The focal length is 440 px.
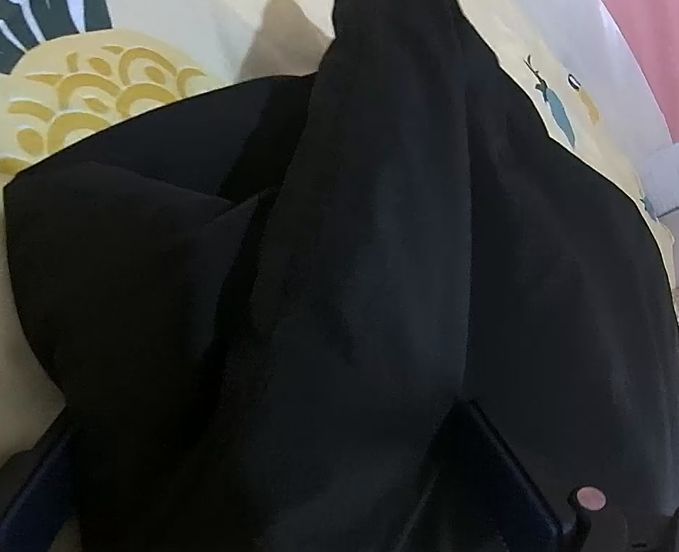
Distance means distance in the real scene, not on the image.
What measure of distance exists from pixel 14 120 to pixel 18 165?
1.4 cm

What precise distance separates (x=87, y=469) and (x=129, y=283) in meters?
0.043

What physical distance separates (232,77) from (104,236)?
0.354ft

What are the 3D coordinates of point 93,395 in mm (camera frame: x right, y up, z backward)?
(-49, -25, -77)

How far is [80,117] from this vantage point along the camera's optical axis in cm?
10.5

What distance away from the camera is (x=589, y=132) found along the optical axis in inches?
28.68

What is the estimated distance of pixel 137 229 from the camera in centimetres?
8.2

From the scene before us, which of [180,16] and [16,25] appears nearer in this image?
[16,25]

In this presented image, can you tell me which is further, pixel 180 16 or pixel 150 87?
pixel 180 16

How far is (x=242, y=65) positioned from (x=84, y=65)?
2.87 inches

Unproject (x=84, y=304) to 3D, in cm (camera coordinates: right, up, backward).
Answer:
(-5.2, -0.6, -7.9)

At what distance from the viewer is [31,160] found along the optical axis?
0.298 ft

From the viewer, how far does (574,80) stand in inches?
29.43

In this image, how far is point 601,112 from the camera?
86.1 cm

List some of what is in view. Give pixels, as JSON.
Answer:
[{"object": "large black garment", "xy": [352, 252]}]

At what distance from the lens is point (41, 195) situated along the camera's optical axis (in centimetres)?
8.4

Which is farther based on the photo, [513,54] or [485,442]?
[513,54]

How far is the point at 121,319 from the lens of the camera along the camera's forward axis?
7.8 cm
